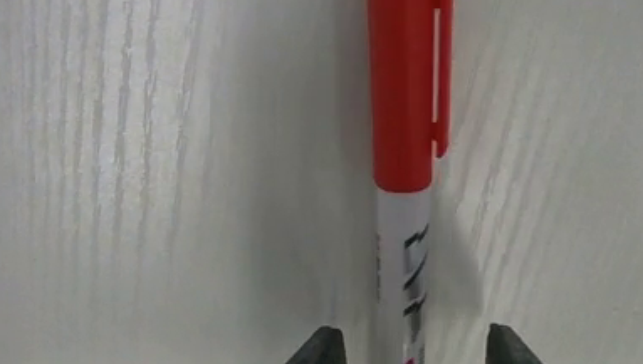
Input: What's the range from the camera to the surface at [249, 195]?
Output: About 14.7 centimeters
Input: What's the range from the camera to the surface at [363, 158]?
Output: About 14.5 centimeters
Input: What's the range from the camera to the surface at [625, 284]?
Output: About 15.5 centimeters
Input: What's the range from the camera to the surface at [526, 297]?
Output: About 15.5 centimeters
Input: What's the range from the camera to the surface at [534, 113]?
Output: About 14.3 centimeters
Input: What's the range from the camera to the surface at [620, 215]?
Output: About 15.0 centimeters
